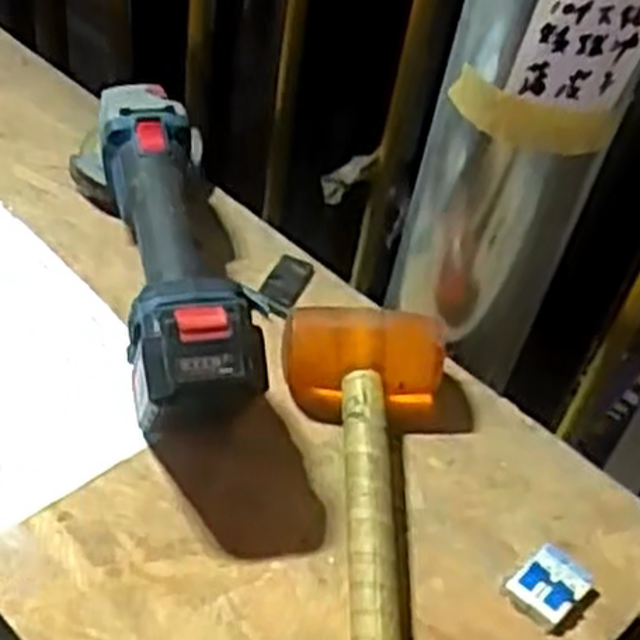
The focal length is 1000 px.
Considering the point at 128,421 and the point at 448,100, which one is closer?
the point at 448,100

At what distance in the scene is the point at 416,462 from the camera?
0.708m

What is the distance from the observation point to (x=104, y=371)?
2.529 ft

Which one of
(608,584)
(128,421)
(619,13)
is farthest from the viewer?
(128,421)

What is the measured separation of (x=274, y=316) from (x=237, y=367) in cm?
19.2

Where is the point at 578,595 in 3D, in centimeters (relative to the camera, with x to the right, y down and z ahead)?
(15.9, 17.2, 63.9)

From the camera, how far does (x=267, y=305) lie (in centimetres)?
80.7

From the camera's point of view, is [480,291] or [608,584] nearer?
[608,584]

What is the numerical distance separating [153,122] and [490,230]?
26.1cm

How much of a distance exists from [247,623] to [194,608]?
3.4cm

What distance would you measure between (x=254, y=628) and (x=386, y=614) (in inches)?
3.18

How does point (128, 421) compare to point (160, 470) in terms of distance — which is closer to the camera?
point (160, 470)

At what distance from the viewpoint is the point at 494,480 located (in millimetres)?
706

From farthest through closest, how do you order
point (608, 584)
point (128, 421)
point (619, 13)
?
point (128, 421) → point (608, 584) → point (619, 13)

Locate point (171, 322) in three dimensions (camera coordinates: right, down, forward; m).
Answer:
(-0.090, 0.002, 0.604)

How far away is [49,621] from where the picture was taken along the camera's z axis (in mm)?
582

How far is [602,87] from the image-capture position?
0.622 meters

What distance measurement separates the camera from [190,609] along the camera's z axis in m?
0.601

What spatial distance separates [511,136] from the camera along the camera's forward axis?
64.9cm

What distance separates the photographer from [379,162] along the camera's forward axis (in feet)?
3.477

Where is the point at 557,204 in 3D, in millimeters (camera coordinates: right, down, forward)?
(158, -77, 711)

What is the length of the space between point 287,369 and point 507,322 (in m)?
0.216

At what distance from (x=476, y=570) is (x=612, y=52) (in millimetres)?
322
